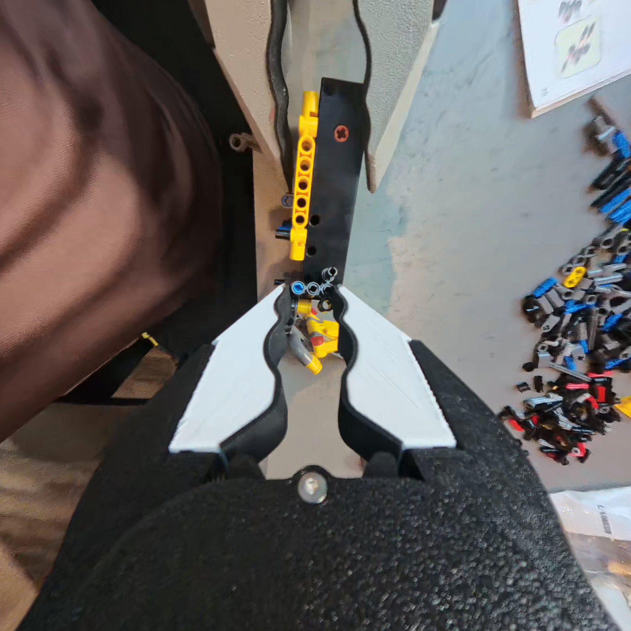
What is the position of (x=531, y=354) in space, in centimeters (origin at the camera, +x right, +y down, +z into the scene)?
(18.3, 3.3, 22.7)

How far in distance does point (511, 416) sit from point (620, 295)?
0.128m

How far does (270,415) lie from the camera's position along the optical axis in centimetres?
7.0

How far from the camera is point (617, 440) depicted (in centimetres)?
25.2

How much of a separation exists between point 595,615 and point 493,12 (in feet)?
0.790

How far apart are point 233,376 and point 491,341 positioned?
0.226m

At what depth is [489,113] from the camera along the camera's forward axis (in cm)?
16.4

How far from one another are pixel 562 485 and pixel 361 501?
0.373 meters

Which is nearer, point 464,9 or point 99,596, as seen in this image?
point 99,596

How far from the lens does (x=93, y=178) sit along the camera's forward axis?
17.5cm

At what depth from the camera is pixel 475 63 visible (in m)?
0.155

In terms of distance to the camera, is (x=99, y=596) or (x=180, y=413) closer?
(x=99, y=596)

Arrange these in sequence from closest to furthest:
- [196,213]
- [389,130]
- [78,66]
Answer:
[389,130]
[78,66]
[196,213]

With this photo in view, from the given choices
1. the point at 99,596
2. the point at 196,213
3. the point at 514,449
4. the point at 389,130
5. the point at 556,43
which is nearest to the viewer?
the point at 99,596

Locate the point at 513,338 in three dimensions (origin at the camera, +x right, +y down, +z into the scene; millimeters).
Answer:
(164, 19, 223)

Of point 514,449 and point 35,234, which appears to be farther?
point 35,234

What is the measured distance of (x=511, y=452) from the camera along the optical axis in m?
0.062

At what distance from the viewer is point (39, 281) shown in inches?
6.49

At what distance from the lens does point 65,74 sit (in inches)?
6.42

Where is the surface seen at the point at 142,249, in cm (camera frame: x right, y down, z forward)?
(-13.7, -5.2, 21.2)

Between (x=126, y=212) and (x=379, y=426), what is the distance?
0.223m

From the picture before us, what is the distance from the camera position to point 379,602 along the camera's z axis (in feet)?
0.127

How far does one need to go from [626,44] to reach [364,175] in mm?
147
